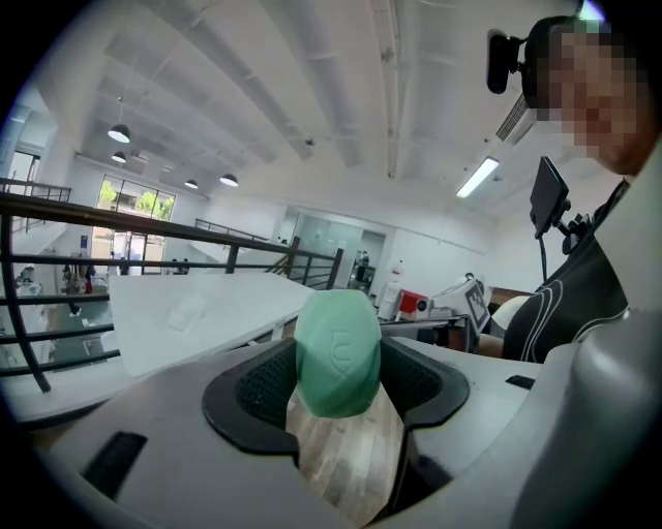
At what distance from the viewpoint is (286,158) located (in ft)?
15.83

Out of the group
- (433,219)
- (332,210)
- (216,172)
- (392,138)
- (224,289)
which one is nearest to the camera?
(224,289)

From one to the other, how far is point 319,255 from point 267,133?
391.3 centimetres

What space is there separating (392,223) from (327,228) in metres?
3.19

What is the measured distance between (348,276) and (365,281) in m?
0.85

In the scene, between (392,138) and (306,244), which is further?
(306,244)

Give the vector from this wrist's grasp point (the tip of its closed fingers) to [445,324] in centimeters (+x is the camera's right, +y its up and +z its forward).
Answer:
(13.0, -2.4, 5.5)

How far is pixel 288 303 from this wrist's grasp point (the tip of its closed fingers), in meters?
0.84

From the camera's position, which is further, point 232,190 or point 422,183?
point 232,190

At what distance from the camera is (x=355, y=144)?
320.5 centimetres

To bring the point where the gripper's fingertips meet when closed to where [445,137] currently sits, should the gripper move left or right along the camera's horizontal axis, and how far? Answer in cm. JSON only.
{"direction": "right", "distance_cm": 196.6}

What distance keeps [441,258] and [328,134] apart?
4.14 m

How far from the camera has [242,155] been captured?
184.98 inches

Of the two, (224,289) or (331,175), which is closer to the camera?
(224,289)

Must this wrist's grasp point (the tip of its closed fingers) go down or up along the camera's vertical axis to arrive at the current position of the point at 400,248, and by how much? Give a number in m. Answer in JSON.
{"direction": "up", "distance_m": 0.437}

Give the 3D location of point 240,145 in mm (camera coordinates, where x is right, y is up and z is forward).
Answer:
(-3056, 3849, 3881)

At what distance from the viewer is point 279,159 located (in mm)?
4903

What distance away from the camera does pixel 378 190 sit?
3.94 m

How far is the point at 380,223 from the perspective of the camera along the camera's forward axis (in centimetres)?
395.2

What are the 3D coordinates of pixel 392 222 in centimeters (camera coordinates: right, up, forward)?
(148.1, 105.7, 381.7)

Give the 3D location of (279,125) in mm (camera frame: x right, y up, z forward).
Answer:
(-1379, 3467, 3032)

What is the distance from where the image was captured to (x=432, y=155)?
8.408 ft

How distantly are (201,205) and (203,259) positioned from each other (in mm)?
2806

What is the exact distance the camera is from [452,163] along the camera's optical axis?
2.49 meters

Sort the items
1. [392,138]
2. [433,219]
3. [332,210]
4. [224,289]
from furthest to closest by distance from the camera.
[332,210] > [433,219] > [392,138] > [224,289]

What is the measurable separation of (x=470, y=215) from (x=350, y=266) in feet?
14.22

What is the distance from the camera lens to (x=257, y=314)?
2.081ft
